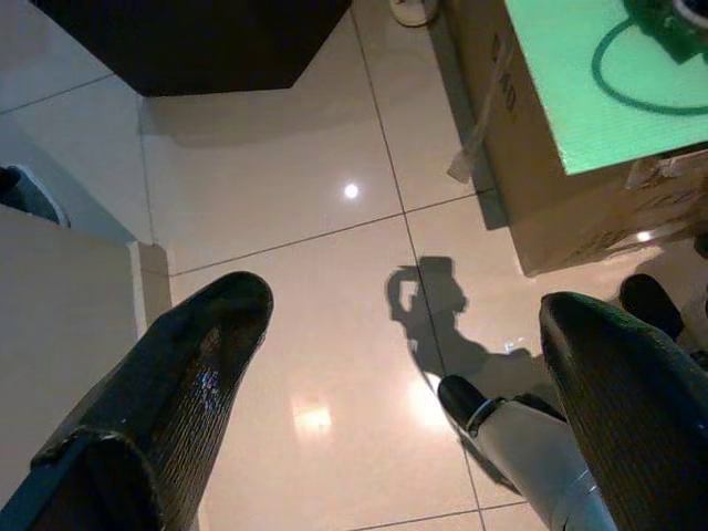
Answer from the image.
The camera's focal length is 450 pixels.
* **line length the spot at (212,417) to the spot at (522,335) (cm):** 72.2
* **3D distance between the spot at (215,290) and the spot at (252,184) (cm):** 80.6
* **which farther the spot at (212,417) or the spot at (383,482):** spot at (383,482)
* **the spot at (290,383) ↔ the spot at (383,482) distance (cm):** 22.4
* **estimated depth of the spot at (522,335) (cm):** 73.1
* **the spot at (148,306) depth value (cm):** 77.8
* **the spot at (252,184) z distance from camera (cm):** 85.8
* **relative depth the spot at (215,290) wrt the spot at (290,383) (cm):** -69.2
